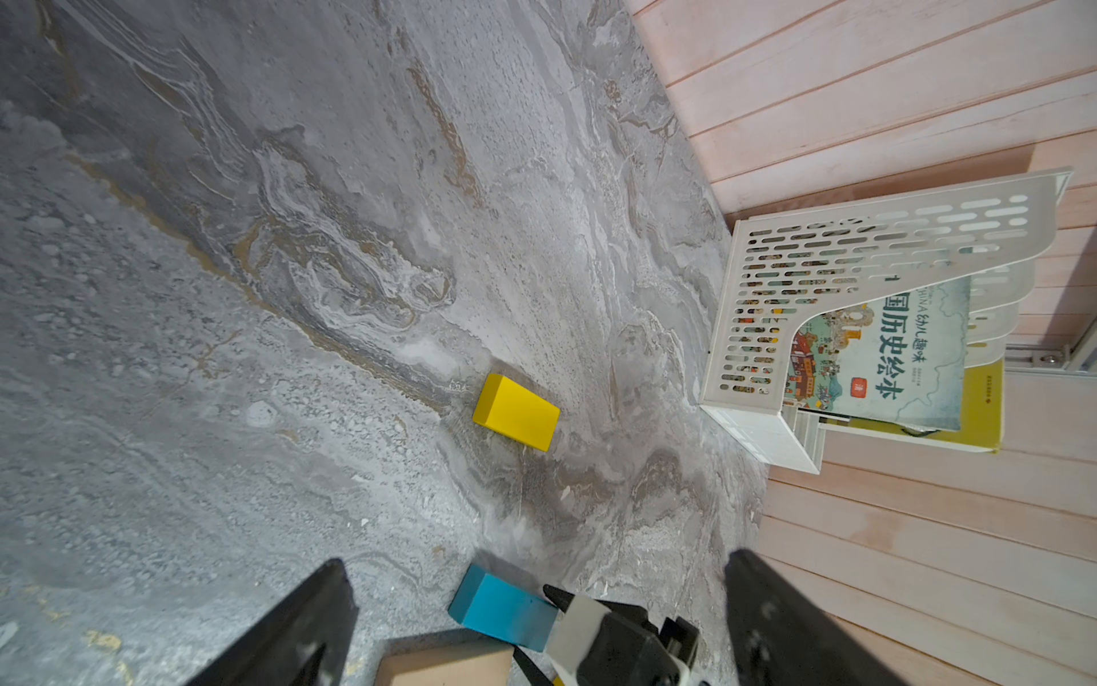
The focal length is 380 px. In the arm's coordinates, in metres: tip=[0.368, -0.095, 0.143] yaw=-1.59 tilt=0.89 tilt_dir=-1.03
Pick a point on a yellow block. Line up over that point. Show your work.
Yellow block: at (516, 413)
Going straight down, the gripper lands at: (344, 457)
Offset right in the picture: about 0.096 m
Offset up in the picture: about 0.008 m
Picture right, in the arm's axes = (cos(yaw), sin(yaw)) = (cos(-1.59), sin(-1.59)) = (-0.019, -1.000)
Picture up, in the arm's axes = (-sin(yaw), cos(yaw)) = (1.000, -0.019)
Move = offset right * picture right + offset up * picture up = 0.096 * (-0.019, -1.000) + 0.008 * (1.000, -0.019) = (0.006, -0.096) m
Target = tip + move = (0.368, -0.095) + (0.006, -0.096) = (0.374, -0.191) m
Length of the move = sqrt(0.006^2 + (-0.096)^2) = 0.096 m
Lined up to begin with (within 0.02 m)? 0.096 >= 0.02, so no
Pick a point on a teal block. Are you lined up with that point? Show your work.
Teal block: at (493, 608)
Going straight down, the gripper lands at: (344, 457)
Offset right in the picture: about 0.079 m
Offset up in the picture: about -0.104 m
Picture right, in the arm's axes = (cos(yaw), sin(yaw)) = (cos(-1.59), sin(-1.59)) = (-0.019, -1.000)
Picture up, in the arm's axes = (-sin(yaw), cos(yaw)) = (1.000, -0.019)
Move = offset right * picture right + offset up * picture up = 0.079 * (-0.019, -1.000) + (-0.104) * (1.000, -0.019) = (-0.106, -0.077) m
Target = tip + move = (0.368, -0.095) + (-0.106, -0.077) = (0.262, -0.172) m
Length of the move = sqrt((-0.106)^2 + (-0.077)^2) = 0.131 m
Lined up (within 0.02 m)? 0.131 >= 0.02, so no
